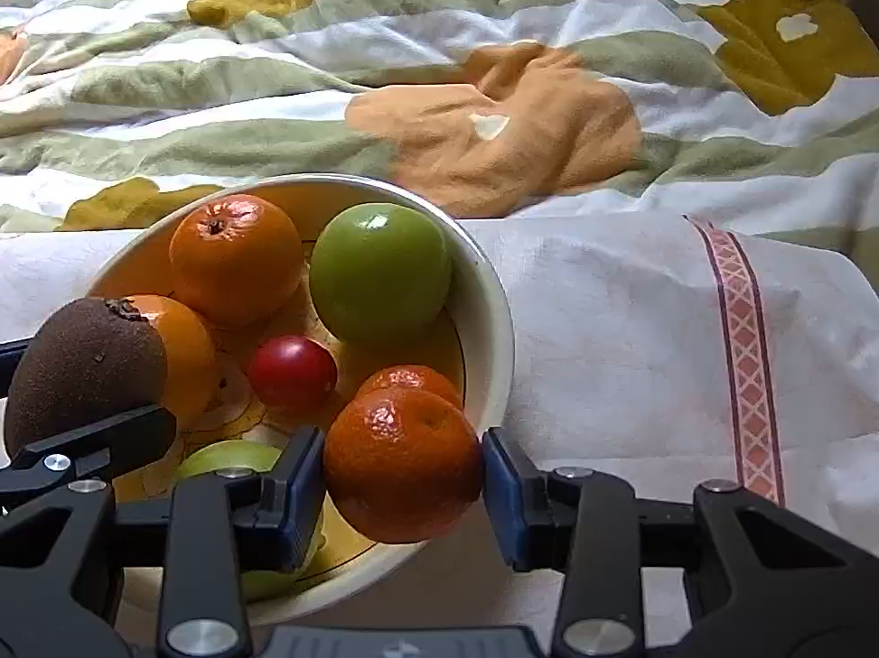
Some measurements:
The direct distance between the mandarin located at x=402, y=463 and the small shiny red fruit located at x=292, y=370 works out to 125 mm.
Of the quilt located at x=299, y=26 and the towel located at x=658, y=313, the one sitting further away is the quilt.
The estimated width of the smooth waxy green apple located at x=381, y=271 is 55 mm.
The scene depth at the mandarin located at x=402, y=463 is 126 mm.
The 3D distance between the bowl located at x=491, y=306 and the smooth waxy green apple located at x=381, y=271 comes to 42 mm.
